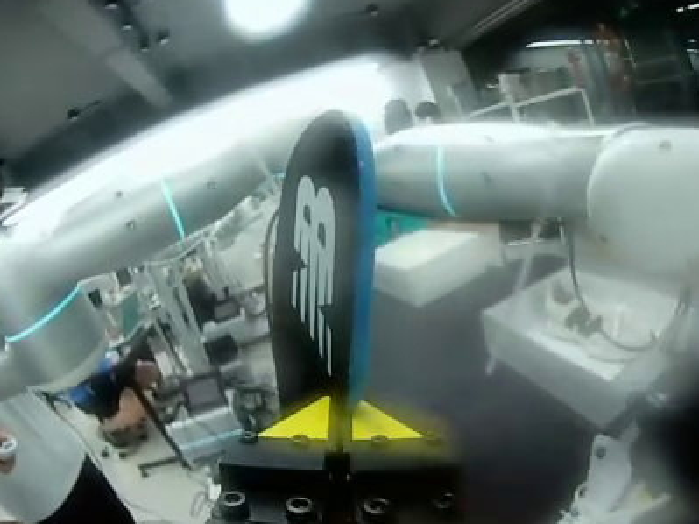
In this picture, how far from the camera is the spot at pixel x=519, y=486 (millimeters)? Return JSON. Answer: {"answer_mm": 428}
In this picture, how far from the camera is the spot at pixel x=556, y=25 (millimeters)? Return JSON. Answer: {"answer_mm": 3170}
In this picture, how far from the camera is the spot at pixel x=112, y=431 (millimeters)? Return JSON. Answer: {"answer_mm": 2026}
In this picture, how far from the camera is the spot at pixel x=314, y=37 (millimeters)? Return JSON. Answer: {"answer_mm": 4135}
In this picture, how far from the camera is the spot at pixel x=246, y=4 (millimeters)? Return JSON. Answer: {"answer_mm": 1609}
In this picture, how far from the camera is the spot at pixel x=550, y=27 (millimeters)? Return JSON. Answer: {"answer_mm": 3243}
